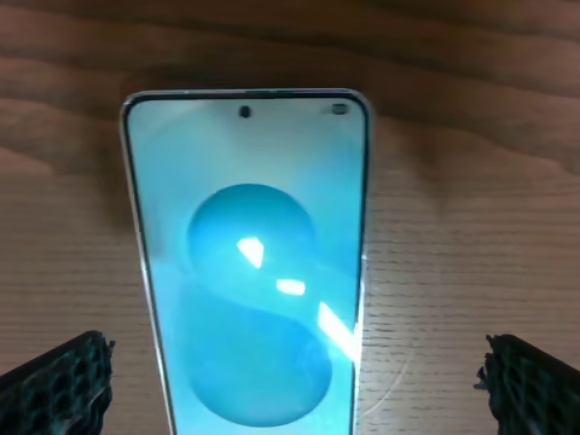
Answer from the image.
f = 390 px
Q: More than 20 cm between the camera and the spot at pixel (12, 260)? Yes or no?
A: no
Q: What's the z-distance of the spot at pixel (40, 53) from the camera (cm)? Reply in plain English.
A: The camera is separated from the spot at pixel (40, 53) by 10.9 cm.
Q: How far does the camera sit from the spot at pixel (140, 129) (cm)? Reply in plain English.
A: Measured from the camera, the spot at pixel (140, 129) is 11.0 cm away.
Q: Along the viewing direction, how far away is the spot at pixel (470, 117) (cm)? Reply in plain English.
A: The distance between the camera and the spot at pixel (470, 117) comes out to 11.7 cm.
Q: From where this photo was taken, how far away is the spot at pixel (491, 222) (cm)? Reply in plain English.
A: Relative to the camera, the spot at pixel (491, 222) sits at a depth of 12.8 cm.
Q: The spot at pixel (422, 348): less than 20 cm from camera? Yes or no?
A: yes
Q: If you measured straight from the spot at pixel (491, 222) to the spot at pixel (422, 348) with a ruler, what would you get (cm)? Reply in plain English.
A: In the real scene, the spot at pixel (491, 222) and the spot at pixel (422, 348) are separated by 5.3 cm, point to point.
